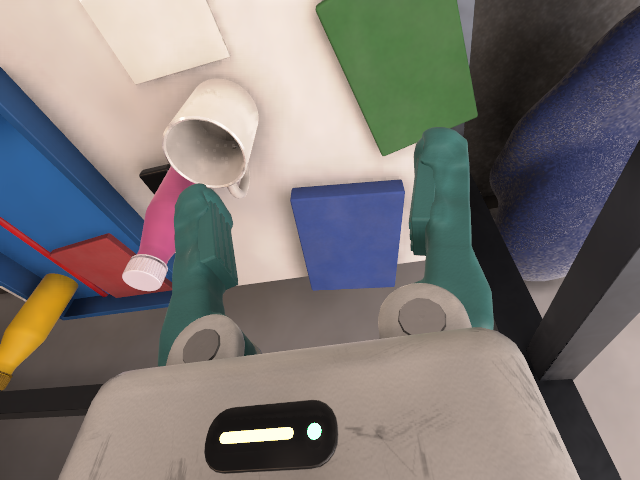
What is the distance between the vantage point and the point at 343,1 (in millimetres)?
269

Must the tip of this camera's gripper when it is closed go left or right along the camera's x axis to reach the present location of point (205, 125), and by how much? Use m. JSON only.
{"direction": "left", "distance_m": 0.130}

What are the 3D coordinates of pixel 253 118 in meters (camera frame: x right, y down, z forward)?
(-0.070, -0.127, 0.330)

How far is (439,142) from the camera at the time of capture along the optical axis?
0.318 feet

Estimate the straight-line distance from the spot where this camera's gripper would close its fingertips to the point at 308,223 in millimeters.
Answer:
327

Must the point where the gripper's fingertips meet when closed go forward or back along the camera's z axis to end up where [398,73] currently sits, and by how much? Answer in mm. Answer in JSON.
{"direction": "forward", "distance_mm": 191}

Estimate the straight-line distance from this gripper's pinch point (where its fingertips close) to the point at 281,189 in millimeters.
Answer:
325

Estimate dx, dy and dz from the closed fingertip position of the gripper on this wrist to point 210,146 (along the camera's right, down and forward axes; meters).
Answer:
(-0.123, -0.084, 0.239)

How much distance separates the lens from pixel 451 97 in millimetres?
328

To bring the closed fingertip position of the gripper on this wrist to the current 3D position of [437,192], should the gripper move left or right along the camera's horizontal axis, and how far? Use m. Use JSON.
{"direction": "right", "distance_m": 0.035}

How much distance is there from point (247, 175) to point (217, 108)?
4.03 inches

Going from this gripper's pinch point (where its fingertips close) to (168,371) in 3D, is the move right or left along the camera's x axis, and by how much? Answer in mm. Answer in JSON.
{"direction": "left", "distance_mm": 25}

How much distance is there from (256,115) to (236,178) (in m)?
0.080

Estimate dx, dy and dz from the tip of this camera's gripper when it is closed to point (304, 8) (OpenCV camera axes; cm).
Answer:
(-1.2, -18.5, 16.3)

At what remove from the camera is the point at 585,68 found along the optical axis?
2.316ft

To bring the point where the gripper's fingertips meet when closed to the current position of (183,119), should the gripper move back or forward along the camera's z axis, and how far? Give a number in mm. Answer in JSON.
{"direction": "forward", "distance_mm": 149}

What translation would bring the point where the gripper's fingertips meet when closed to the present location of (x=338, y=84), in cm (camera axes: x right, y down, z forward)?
(2.1, -14.1, 21.1)

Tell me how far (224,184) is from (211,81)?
0.345 ft

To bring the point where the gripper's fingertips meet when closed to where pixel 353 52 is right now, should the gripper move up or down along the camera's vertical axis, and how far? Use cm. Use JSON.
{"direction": "up", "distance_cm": 15.4}

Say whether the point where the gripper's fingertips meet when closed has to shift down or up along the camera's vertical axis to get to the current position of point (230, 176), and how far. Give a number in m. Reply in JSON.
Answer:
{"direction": "up", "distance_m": 0.043}
